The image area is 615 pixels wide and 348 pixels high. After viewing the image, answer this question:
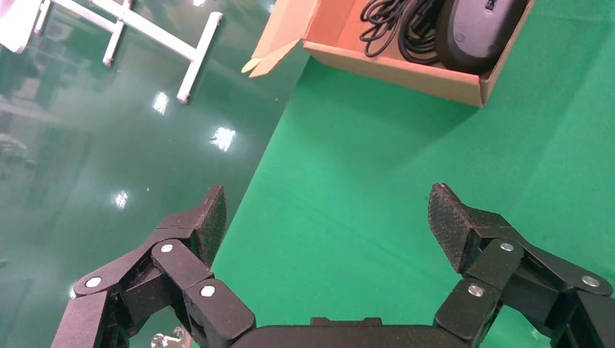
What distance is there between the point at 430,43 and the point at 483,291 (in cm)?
27.2

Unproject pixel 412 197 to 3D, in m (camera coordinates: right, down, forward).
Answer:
(0.099, 0.019, 0.300)

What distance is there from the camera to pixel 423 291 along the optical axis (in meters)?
0.28

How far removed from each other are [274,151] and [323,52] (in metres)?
0.13

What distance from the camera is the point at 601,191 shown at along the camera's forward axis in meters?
0.23

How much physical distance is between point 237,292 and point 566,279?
0.37m

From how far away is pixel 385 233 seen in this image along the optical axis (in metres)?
0.31

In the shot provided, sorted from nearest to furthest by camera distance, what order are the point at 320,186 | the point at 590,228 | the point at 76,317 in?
1. the point at 76,317
2. the point at 590,228
3. the point at 320,186

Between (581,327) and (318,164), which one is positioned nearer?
(581,327)

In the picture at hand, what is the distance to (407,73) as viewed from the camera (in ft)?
0.93

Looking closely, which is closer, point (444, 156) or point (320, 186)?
point (444, 156)

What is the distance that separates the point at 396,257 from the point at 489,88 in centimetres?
17.0

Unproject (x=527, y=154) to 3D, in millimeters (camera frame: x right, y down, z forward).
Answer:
(178, -19, 254)

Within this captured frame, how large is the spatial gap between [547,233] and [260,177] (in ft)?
0.98

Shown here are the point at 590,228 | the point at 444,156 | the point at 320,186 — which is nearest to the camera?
the point at 590,228

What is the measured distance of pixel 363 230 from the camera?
322mm

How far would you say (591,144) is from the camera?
0.765 feet

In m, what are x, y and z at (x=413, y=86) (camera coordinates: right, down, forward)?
(0.103, -0.089, 0.307)

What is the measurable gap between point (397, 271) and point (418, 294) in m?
0.03

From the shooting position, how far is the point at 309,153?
0.37 m

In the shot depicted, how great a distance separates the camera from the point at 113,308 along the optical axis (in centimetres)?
8.8

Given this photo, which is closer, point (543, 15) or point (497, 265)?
point (497, 265)

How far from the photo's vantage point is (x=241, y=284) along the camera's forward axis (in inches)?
15.67
